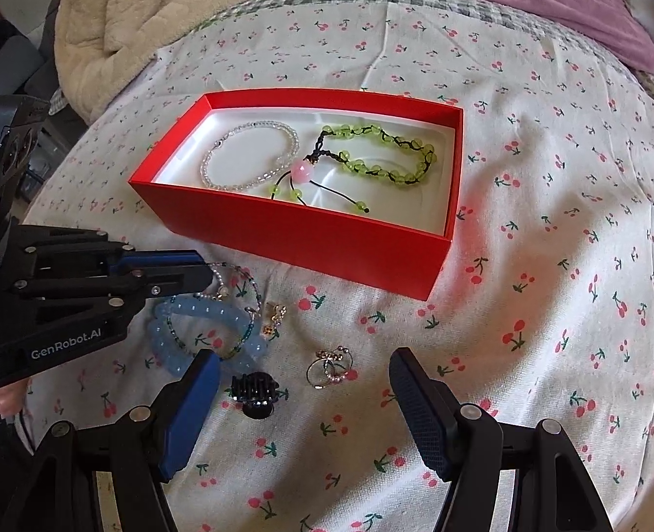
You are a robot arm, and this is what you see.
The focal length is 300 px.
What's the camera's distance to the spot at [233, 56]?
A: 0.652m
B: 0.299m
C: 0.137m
B
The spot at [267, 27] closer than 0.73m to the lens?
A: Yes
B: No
A
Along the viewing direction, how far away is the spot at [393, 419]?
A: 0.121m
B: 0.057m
A
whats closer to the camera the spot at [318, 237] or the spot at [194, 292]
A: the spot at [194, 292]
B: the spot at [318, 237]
B
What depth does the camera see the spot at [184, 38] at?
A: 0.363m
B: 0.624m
A
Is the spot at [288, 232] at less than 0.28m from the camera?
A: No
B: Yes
B
